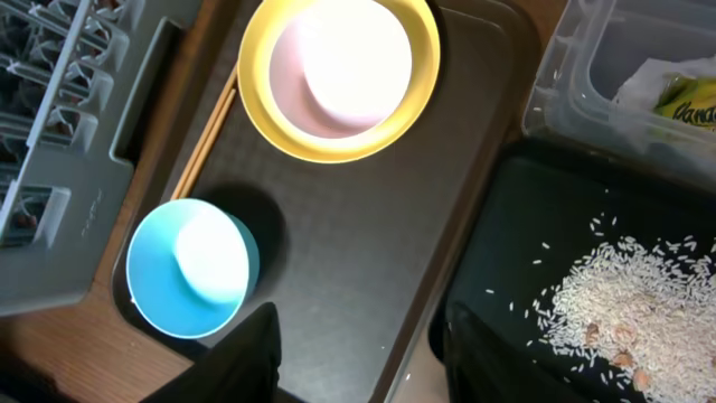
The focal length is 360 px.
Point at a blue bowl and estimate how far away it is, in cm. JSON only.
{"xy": [191, 269], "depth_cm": 36.1}
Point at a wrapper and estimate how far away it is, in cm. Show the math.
Location: (682, 101)
Opposite edges: (685, 77), (685, 122)
Size in pixels = 122 - 77 = 45 px
Real size: about 3.1 cm
Distance = focal length * real size / size in pixels = 360 * 3.1 / 45 = 24.8 cm
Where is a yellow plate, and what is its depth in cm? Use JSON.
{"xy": [260, 106], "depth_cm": 33.9}
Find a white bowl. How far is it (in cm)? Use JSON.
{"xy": [340, 56], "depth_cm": 33.2}
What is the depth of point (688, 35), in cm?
28.5
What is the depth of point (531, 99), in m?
0.303
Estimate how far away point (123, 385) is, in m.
0.372
